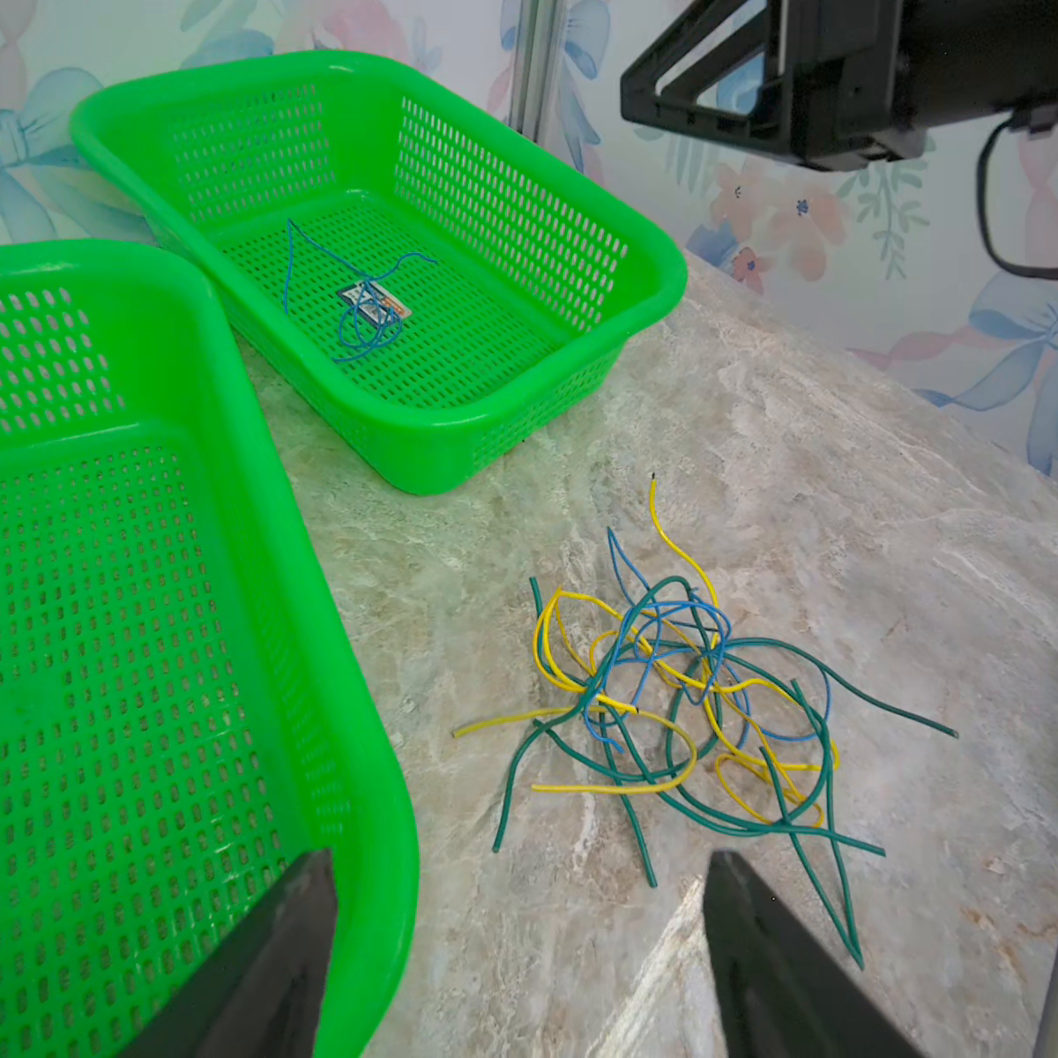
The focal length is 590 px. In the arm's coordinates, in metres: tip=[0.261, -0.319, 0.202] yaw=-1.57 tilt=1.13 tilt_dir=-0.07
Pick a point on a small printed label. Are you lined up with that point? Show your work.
Small printed label: pixel (379, 306)
Going straight down, the gripper lands at: (461, 964)
Gap right in the image: about -0.089 m
Gap up in the image: about 0.396 m
Image right, in the arm's axes = (cos(yaw), sin(yaw)) = (cos(-1.57), sin(-1.57)) = (0.001, -1.000)
Image up, in the arm's axes = (-sin(yaw), cos(yaw)) = (1.000, 0.001)
Move = gap right * image right + gap up * image up = -0.089 * (0.001, -1.000) + 0.396 * (1.000, 0.001) = (0.396, 0.089) m
New position = tip + move = (0.261, -0.319) + (0.396, 0.089) = (0.657, -0.230) m
Length of the move = sqrt(0.396^2 + 0.089^2) = 0.406 m
Lined up (within 0.02 m)? 0.406 >= 0.02, so no
